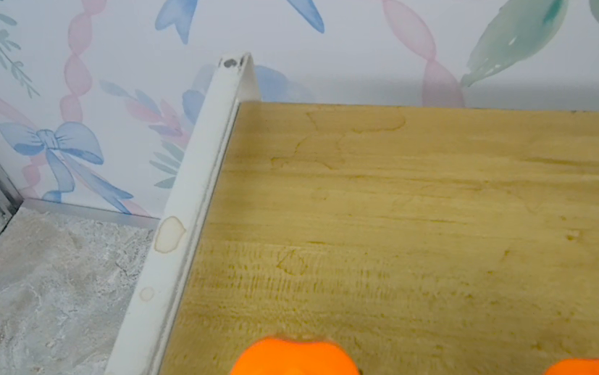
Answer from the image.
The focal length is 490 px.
distance camera the surface at (217, 360)
[a] 5.8 inches
[b] 4.0 inches
[a]
Which object has the greater depth, the surface at (554, 317) or the surface at (523, 119)?
[a] the surface at (523, 119)
[b] the surface at (554, 317)
[a]
Given the surface at (288, 128) and the surface at (569, 88), return the one closer to the camera.
[a] the surface at (288, 128)
[b] the surface at (569, 88)
[a]
What's the difference between how far the surface at (450, 148) is and how far the surface at (313, 259) is from the camera?
[a] 1.2 inches
[b] 0.6 inches
[a]
how far is it the surface at (554, 317) to the surface at (569, 88)
[a] 12.4 inches
[b] 7.4 inches
[a]
Could you tell me how far apart the surface at (288, 128) and the surface at (523, 119) really are?
[a] 3.8 inches
[b] 2.3 inches
[a]
